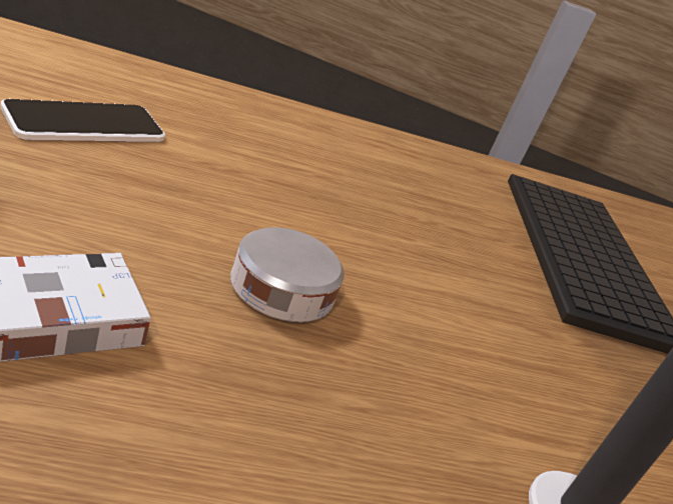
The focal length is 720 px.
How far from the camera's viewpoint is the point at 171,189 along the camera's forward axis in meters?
0.644

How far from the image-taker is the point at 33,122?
648mm

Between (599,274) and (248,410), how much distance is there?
1.460ft

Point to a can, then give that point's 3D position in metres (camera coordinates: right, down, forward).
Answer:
(286,275), at (-0.037, 0.017, 0.526)

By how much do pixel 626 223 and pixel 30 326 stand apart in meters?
0.770

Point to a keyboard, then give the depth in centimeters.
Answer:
(592,267), 75.2 centimeters

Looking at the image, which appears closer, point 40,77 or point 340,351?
point 340,351

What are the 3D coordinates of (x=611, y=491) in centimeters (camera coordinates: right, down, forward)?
(16.4, 14.3, 43.0)

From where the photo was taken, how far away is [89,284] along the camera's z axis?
46.1 cm

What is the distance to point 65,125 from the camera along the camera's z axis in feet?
2.172

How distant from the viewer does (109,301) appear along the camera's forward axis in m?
0.454

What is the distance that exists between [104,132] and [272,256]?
0.812 feet

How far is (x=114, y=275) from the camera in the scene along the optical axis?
47.7cm

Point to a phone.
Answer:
(80,121)

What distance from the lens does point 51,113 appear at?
673 mm

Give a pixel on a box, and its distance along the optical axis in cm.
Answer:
(55, 305), 43.5 cm

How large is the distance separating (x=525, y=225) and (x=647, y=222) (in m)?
0.249

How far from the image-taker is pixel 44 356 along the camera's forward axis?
432 mm

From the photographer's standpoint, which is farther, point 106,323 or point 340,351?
point 340,351

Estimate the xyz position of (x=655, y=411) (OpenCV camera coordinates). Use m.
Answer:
(0.177, 0.089, 0.401)
